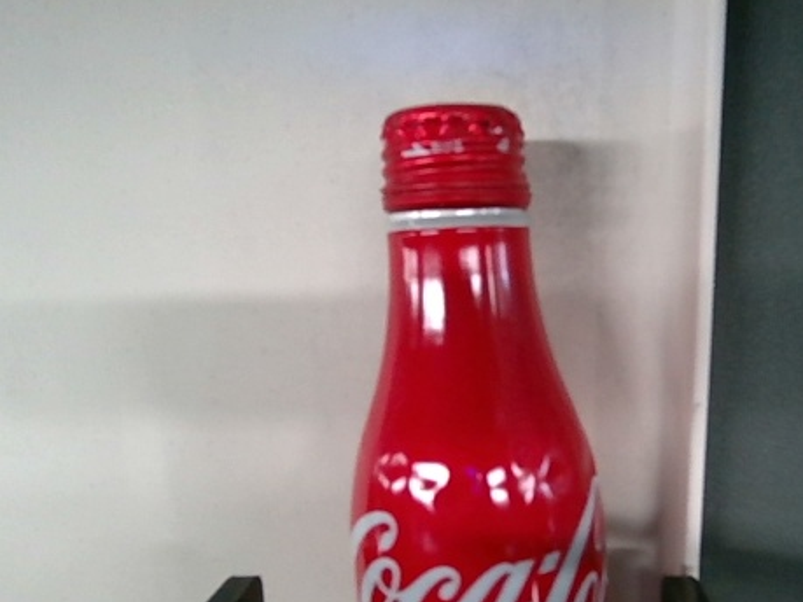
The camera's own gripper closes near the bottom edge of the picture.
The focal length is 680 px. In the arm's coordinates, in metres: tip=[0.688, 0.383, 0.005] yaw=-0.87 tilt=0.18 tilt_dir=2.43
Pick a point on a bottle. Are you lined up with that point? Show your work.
Bottle: pixel (476, 515)
Going straight down, the gripper lands at: (455, 589)
Gap right in the picture ≈ 0.012 m
Gap up in the picture ≈ 0.029 m
Picture right, in the arm's axes = (cos(yaw), sin(yaw)) = (cos(-0.87), sin(-0.87)) = (0.645, -0.764)
Picture up, in the arm's axes = (-sin(yaw), cos(yaw)) = (0.764, 0.645)
Move = gap right × picture right + gap up × picture up = 0.012 × (0.645, -0.764) + 0.029 × (0.764, 0.645) = (0.030, 0.010) m
New position = tip + move = (0.688, 0.383) + (0.030, 0.010) = (0.718, 0.393) m
Length of the move = √(0.030² + 0.010²) = 0.032 m
Lined up (within 0.02 m)? 0.032 ≥ 0.02, so no
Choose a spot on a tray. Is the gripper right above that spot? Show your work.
Tray: pixel (142, 200)
Going straight down, the gripper lands at: (455, 589)
Gap right in the picture ≈ -0.091 m
Gap up in the picture ≈ 0.092 m
Picture right, in the arm's axes = (cos(yaw), sin(yaw)) = (cos(-0.87), sin(-0.87)) = (0.645, -0.764)
Picture up, in the arm's axes = (-sin(yaw), cos(yaw)) = (0.764, 0.645)
Move = gap right × picture right + gap up × picture up = -0.091 × (0.645, -0.764) + 0.092 × (0.764, 0.645) = (0.012, 0.129) m
New position = tip + move = (0.688, 0.383) + (0.012, 0.129) = (0.700, 0.512) m
Length of the move = √(0.012² + 0.129²) = 0.130 m
Lined up (within 0.02 m)? 0.130 ≥ 0.02, so no
